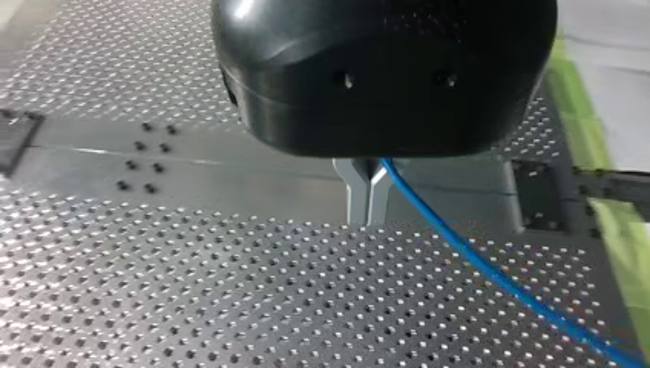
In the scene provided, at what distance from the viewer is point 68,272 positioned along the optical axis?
0.459m

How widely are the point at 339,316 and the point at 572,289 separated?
24.3cm

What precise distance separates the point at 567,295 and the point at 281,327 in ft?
0.959

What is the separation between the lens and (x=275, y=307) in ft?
1.483

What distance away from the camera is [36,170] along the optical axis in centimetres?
52.6

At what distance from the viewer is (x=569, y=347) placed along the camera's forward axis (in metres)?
0.445

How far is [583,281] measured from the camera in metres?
0.487

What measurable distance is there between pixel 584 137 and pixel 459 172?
188 millimetres

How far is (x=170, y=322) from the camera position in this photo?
436 mm

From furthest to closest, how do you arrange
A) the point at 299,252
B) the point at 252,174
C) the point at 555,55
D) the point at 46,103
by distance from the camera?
the point at 555,55 → the point at 46,103 → the point at 252,174 → the point at 299,252

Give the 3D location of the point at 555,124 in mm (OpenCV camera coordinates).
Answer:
(299, -98, 621)

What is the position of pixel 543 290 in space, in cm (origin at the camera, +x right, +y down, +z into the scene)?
(21.9, 9.5, 48.1)

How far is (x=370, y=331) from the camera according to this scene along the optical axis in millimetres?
443

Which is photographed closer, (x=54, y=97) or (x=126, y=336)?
(x=126, y=336)

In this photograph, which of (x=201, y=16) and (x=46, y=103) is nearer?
(x=46, y=103)

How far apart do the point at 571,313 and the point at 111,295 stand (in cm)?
45.3

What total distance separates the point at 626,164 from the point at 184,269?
54.4cm

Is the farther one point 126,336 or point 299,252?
point 299,252

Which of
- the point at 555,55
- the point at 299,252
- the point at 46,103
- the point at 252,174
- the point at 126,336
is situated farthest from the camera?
the point at 555,55

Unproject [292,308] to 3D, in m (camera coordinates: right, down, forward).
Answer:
(-0.037, 0.107, 0.451)

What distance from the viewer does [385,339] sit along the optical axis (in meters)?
0.439

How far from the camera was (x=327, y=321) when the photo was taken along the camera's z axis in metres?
0.447

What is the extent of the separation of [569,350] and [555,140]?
0.916ft
